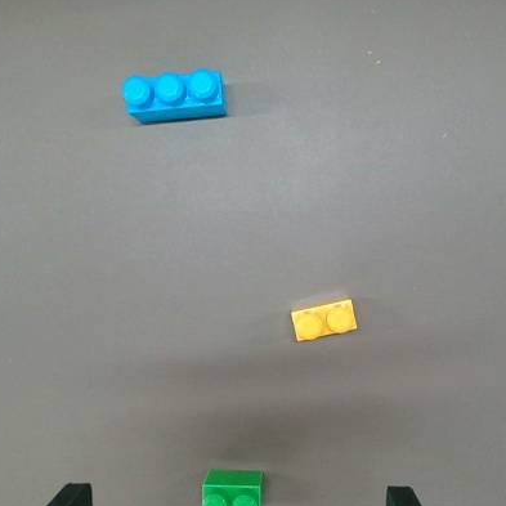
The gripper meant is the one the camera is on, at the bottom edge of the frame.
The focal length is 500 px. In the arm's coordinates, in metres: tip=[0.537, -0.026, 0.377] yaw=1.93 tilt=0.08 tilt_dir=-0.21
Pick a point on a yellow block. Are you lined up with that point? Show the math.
Yellow block: pixel (334, 317)
Where the gripper would land: (279, 311)
Gap right in the image ≈ 0.055 m
Gap up in the image ≈ 0.001 m
Image right, in the arm's axes = (cos(yaw), sin(yaw)) = (cos(1.93), sin(1.93)) = (-0.352, 0.936)
Image up, in the arm's axes = (-sin(yaw), cos(yaw)) = (-0.936, -0.352)
Move = gap right × image right + gap up × image up = 0.055 × (-0.352, 0.936) + 0.001 × (-0.936, -0.352) = (-0.020, 0.051) m
New position = tip + move = (0.537, -0.026) + (-0.020, 0.051) = (0.517, 0.025) m
Distance to move = √((-0.020)² + 0.051²) = 0.055 m
Lined up (within 0.02 m)? 0.055 ≥ 0.02, so no
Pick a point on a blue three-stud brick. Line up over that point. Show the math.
Blue three-stud brick: pixel (170, 97)
Where the gripper would land: (279, 311)
Gap right in the image ≈ -0.099 m
Gap up in the image ≈ 0.214 m
Image right, in the arm's axes = (cos(yaw), sin(yaw)) = (cos(1.93), sin(1.93)) = (-0.352, 0.936)
Image up, in the arm's axes = (-sin(yaw), cos(yaw)) = (-0.936, -0.352)
Move = gap right × image right + gap up × image up = -0.099 × (-0.352, 0.936) + 0.214 × (-0.936, -0.352) = (-0.165, -0.168) m
New position = tip + move = (0.537, -0.026) + (-0.165, -0.168) = (0.372, -0.194) m
Distance to move = √((-0.165)² + (-0.168)²) = 0.235 m
Lined up before the move (within 0.02 m)? 0.235 ≥ 0.02, so no
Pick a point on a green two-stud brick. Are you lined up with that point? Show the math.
Green two-stud brick: pixel (236, 491)
Where the gripper would land: (279, 311)
Gap right in the image ≈ -0.047 m
Gap up in the image ≈ -0.185 m
Image right, in the arm's axes = (cos(yaw), sin(yaw)) = (cos(1.93), sin(1.93)) = (-0.352, 0.936)
Image up, in the arm's axes = (-sin(yaw), cos(yaw)) = (-0.936, -0.352)
Move = gap right × image right + gap up × image up = -0.047 × (-0.352, 0.936) + (-0.185) × (-0.936, -0.352) = (0.190, 0.021) m
New position = tip + move = (0.537, -0.026) + (0.190, 0.021) = (0.727, -0.005) m
Distance to move = √(0.190² + 0.021²) = 0.191 m
Lined up (within 0.02 m)? 0.191 ≥ 0.02, so no
